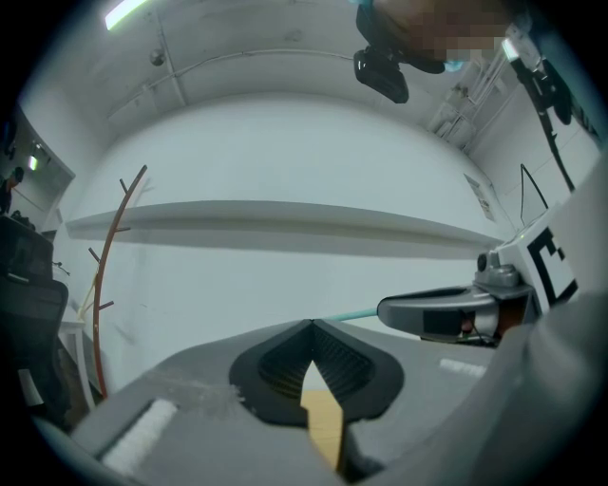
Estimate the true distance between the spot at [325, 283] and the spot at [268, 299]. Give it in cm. 23.8 cm
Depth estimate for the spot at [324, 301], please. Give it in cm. 55.0 cm
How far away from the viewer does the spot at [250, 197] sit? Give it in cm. 50.9 cm
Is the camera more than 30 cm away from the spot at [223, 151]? Yes
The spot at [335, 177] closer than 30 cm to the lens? No
